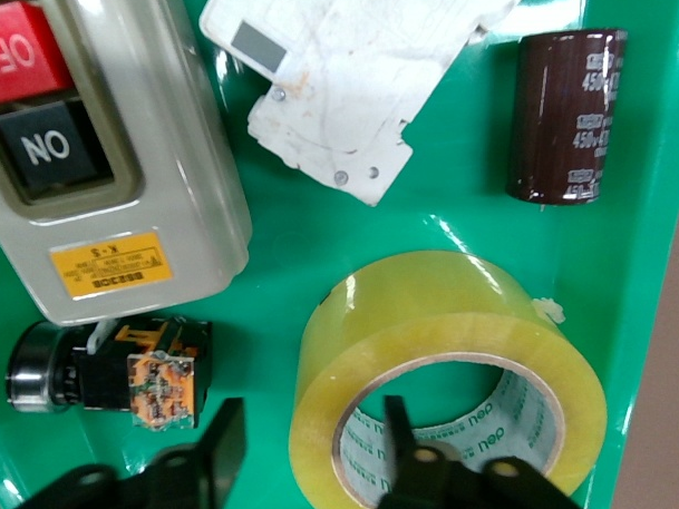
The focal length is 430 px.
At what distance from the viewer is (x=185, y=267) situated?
119 mm

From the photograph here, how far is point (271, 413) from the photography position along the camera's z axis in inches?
7.83

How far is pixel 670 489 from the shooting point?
0.747 feet

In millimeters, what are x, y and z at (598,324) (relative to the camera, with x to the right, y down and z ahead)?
(99, 27, 163)

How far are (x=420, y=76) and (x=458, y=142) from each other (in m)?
0.043

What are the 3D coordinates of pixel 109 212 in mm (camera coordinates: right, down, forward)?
(-59, -11, 110)

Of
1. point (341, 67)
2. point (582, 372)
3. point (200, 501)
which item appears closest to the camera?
point (200, 501)

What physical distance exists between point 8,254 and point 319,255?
0.097 meters

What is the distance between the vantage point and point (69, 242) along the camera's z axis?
113 mm

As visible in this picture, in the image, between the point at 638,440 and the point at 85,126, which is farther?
the point at 638,440

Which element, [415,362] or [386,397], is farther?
[386,397]

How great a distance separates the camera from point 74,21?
0.306ft

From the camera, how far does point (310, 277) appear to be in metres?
0.173

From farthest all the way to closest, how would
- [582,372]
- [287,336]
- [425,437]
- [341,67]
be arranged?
[425,437] → [287,336] → [582,372] → [341,67]

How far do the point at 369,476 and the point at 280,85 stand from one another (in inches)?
5.89

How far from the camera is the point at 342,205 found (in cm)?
16.2

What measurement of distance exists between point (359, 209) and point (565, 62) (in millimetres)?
79

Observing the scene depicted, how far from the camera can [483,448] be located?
0.613 feet

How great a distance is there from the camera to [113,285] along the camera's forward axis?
0.120m

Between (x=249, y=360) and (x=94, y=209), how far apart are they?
0.326 feet

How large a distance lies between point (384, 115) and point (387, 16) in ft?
0.080

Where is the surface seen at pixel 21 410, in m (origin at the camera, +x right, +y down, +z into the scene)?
(-0.114, 0.056, 0.155)

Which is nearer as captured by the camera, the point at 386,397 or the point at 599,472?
the point at 386,397
